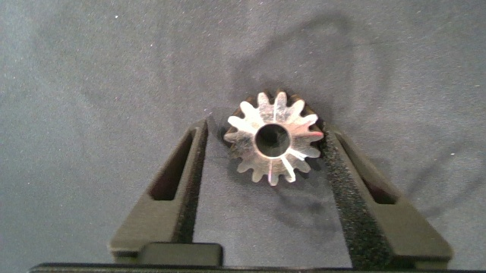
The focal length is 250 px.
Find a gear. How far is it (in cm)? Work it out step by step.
Position in the image: (270, 136)
Opposite edges: (257, 95), (292, 181)
Span in pixels = √((292 - 257)² + (181 - 95)²) = 93 px
Real span ≈ 4.4 cm
Distance = focal length × real span / span in pixels = 250 × 4.4 / 93 = 11.8 cm
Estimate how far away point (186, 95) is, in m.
0.13
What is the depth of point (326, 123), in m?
0.12
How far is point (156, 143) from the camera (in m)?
0.14
